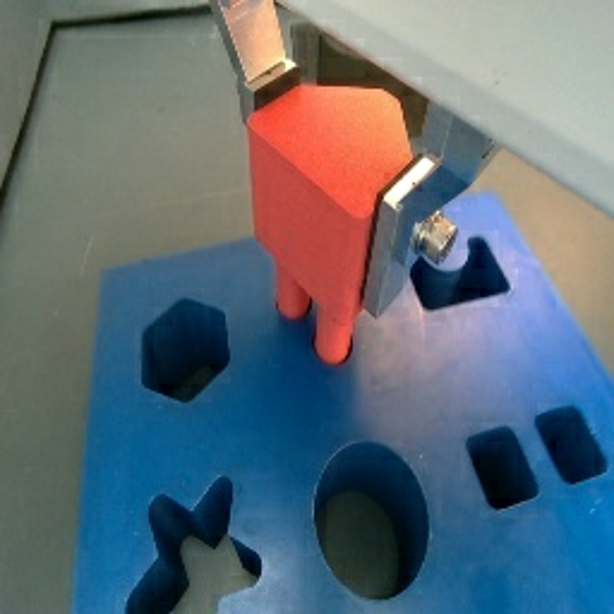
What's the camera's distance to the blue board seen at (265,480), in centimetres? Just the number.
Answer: 14.8
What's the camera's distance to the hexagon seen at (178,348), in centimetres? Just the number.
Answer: 20.2
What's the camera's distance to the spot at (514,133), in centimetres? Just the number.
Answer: 6.5
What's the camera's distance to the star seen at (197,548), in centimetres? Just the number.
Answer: 16.2
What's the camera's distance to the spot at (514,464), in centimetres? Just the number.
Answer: 16.1
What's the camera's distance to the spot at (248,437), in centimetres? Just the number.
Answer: 15.6
